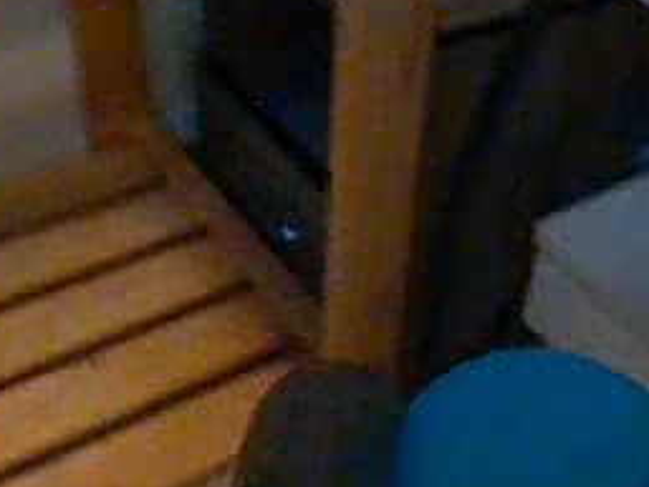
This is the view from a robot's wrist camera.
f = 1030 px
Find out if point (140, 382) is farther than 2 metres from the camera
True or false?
false
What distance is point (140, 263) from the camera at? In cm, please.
89.3 centimetres
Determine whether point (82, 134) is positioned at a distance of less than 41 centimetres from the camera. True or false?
false
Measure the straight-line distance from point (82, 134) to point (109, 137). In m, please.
0.028 metres
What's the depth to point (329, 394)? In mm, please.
89 millimetres
